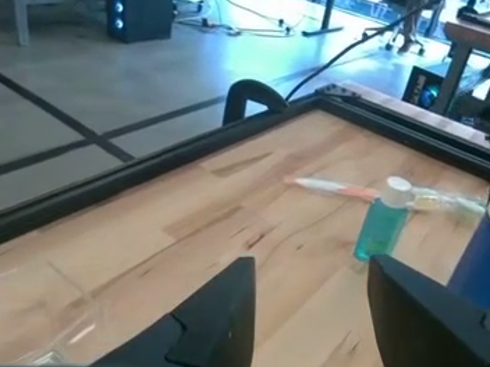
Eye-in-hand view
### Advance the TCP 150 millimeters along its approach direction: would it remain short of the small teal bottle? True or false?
true

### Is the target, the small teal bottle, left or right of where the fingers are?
right

